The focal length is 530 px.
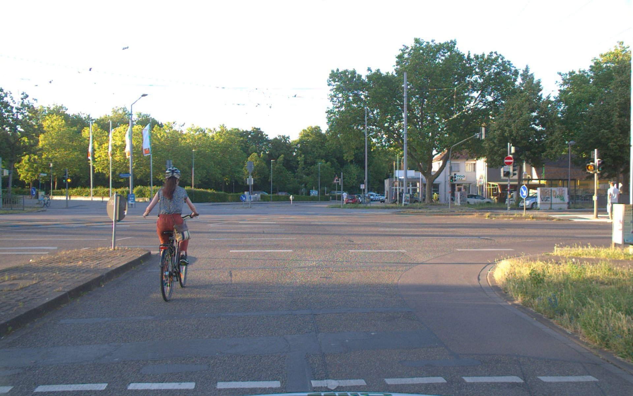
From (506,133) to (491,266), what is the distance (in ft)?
128

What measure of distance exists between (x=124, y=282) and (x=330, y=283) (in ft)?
11.1

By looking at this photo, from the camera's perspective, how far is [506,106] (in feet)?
163

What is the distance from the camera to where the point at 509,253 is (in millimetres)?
13358

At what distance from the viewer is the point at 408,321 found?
641 centimetres

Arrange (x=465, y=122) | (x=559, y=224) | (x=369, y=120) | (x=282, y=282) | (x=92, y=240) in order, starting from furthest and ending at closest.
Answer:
(x=465, y=122) → (x=369, y=120) → (x=559, y=224) → (x=92, y=240) → (x=282, y=282)

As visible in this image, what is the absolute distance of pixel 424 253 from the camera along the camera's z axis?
13.4m

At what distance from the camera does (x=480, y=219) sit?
24.4m

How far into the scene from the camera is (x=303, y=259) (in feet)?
38.8

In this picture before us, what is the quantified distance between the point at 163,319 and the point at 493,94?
54.6m

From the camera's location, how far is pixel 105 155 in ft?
258

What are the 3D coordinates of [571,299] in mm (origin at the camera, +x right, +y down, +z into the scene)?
(3400, 1356, 7236)

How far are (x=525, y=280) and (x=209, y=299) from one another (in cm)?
455

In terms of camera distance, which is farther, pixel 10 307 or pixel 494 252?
pixel 494 252

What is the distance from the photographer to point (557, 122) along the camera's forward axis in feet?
191

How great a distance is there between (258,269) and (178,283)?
9.41ft

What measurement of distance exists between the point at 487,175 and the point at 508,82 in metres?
24.3

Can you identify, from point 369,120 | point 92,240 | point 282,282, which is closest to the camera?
point 282,282

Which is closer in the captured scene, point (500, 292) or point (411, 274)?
point (500, 292)

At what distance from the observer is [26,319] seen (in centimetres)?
593

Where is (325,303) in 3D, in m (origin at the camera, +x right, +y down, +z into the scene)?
(0.06, 1.43, 7.33)

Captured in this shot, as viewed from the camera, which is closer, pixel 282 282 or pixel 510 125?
pixel 282 282

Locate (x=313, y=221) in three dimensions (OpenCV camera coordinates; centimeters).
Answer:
(-38, 108, 2285)
